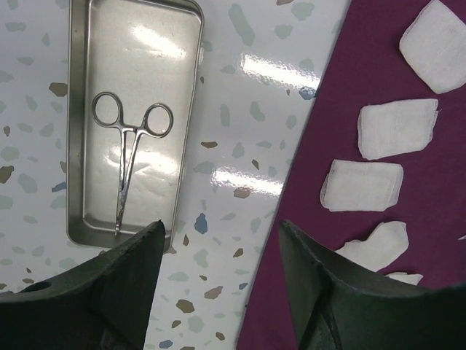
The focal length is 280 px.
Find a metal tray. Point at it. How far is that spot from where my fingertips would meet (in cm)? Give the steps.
Where the fingertips would meet: at (221, 224), depth ≈ 14.8 cm
Metal tray: at (135, 49), depth ≈ 22.0 cm
Ahead = object depth − fingertip depth = 22.0 − 14.8 = 7.2 cm
Right of the fingertips ≈ -7.2 cm
Down from the fingertips ≈ -12.4 cm
Distance = √(ahead² + right² + down²) = √(7.2² + (-7.2)² + (-12.4)²) = 16.0 cm
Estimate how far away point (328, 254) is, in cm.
9.8
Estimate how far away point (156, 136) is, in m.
0.24
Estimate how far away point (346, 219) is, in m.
0.28
